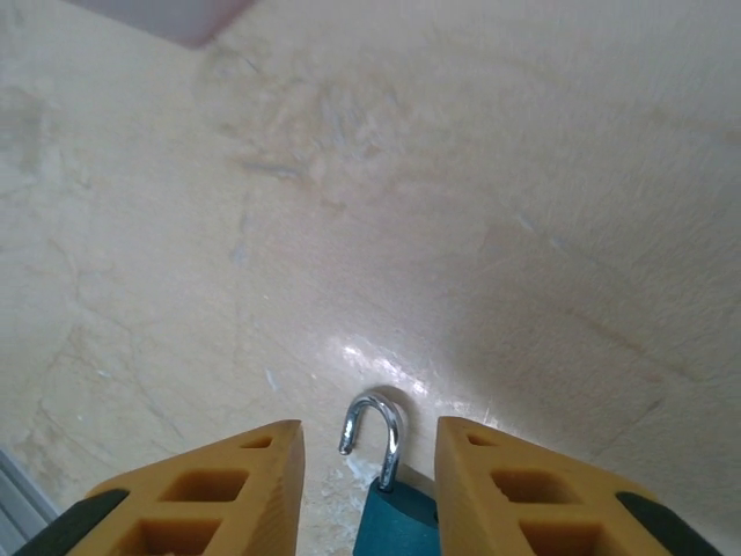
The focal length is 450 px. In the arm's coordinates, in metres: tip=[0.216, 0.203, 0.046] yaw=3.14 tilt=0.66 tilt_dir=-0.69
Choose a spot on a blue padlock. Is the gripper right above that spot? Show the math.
Blue padlock: pixel (400, 514)
Where the gripper would land: (439, 403)
Offset right in the picture: about -0.007 m
Offset up in the picture: about -0.029 m
Picture right, in the arm's axes = (cos(yaw), sin(yaw)) = (cos(3.14), sin(3.14)) = (-1.000, 0.002)
Picture up, in the arm's axes = (-sin(yaw), cos(yaw)) = (-0.002, -1.000)
Move = offset right * picture right + offset up * picture up = -0.007 * (-1.000, 0.002) + (-0.029) * (-0.002, -1.000) = (0.007, 0.029) m
Target = tip + move = (0.216, 0.203) + (0.007, 0.029) = (0.223, 0.232) m
Distance to move = sqrt(0.007^2 + 0.029^2) = 0.030 m
Lined up (within 0.02 m)? 0.030 >= 0.02, so no
